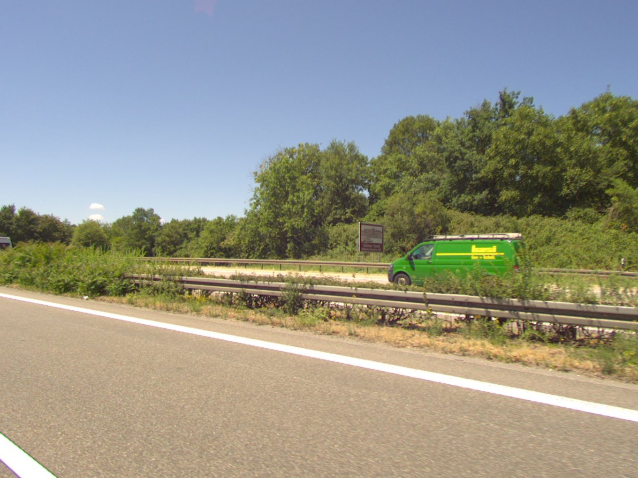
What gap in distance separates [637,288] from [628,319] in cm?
56

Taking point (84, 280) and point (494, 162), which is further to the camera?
point (494, 162)

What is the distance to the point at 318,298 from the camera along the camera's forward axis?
9.54 m

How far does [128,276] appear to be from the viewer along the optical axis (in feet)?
47.4

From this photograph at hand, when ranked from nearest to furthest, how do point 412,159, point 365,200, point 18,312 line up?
point 18,312
point 412,159
point 365,200

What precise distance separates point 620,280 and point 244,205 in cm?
5135

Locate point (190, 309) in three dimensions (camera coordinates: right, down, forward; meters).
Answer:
(-3.20, 1.69, 11.52)

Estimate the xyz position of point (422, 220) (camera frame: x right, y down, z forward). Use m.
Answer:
(7.74, -1.39, 35.49)

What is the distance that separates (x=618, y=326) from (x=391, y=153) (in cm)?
4242

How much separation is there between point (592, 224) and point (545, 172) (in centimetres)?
422

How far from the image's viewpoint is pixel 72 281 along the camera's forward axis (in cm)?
1544

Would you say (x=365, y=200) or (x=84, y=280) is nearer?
(x=84, y=280)

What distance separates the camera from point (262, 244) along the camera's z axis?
144 feet

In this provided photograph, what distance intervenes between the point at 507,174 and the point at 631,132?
27.7ft

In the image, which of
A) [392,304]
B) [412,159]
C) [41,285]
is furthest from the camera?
[412,159]

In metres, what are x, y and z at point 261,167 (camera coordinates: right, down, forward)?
(-6.98, -8.37, 56.16)

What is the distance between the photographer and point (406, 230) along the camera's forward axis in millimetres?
35394

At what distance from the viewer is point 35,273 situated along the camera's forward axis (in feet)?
60.3

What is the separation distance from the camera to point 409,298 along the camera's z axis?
27.2 ft

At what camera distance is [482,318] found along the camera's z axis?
7.78m

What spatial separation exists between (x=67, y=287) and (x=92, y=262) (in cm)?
113

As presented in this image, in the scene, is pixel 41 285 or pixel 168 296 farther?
pixel 41 285

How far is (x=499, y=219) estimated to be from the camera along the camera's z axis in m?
32.3
